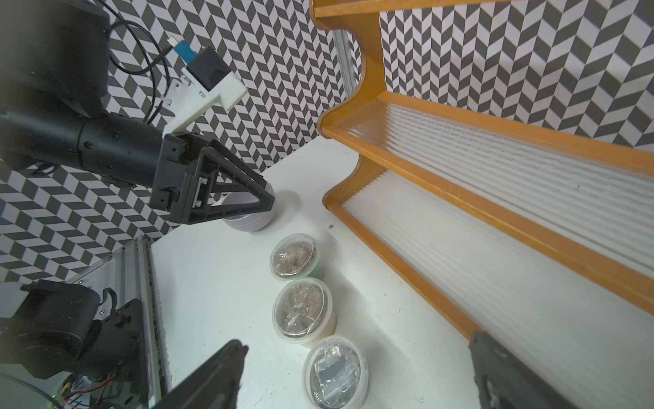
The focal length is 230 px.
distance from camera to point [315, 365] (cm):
24.8
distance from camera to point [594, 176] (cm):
20.2
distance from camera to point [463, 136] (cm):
27.8
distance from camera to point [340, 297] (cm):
34.6
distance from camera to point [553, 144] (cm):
23.1
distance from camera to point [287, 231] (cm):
46.2
